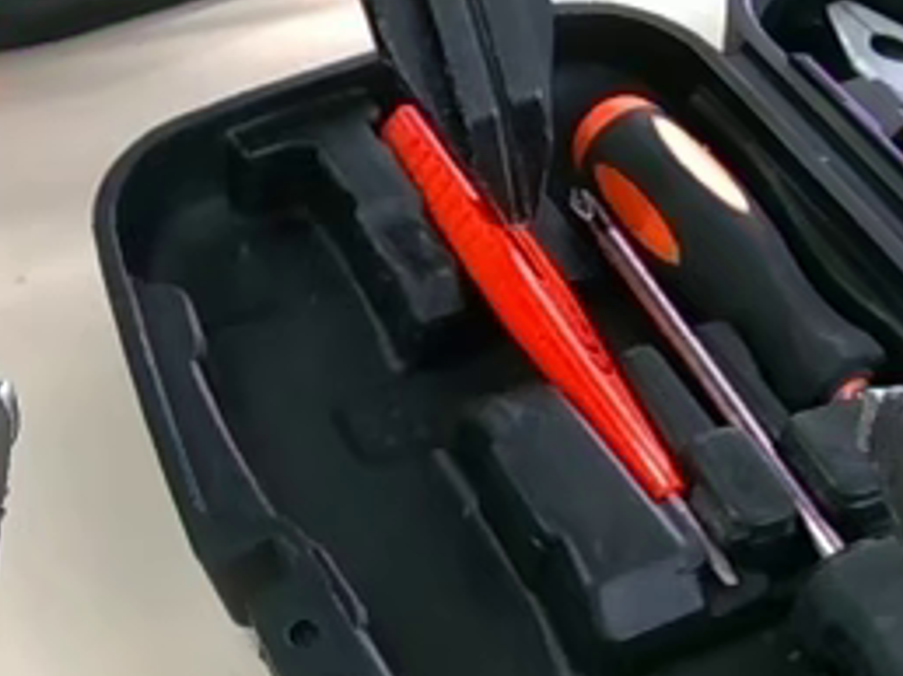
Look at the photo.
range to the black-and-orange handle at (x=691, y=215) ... 27 cm
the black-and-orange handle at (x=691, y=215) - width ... 2 cm
